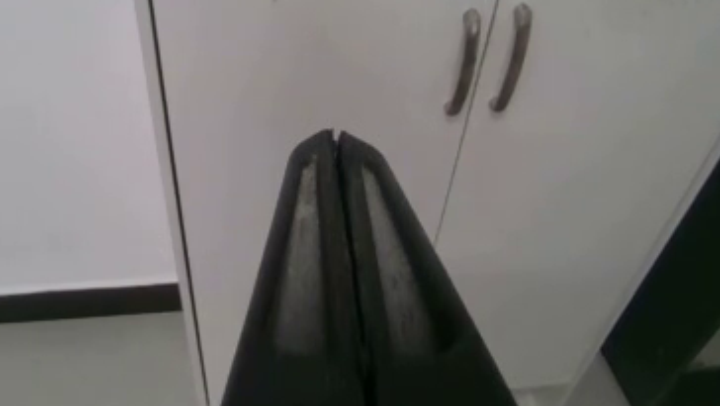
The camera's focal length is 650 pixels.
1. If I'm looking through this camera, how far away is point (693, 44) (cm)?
61.4 centimetres.
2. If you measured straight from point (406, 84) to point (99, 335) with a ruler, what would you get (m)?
0.861 metres.
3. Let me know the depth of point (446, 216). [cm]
71.7 centimetres.
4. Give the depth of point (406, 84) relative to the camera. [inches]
22.6 inches.
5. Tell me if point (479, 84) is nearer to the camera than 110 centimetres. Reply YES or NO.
YES.
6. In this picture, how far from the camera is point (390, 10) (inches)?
20.3 inches.
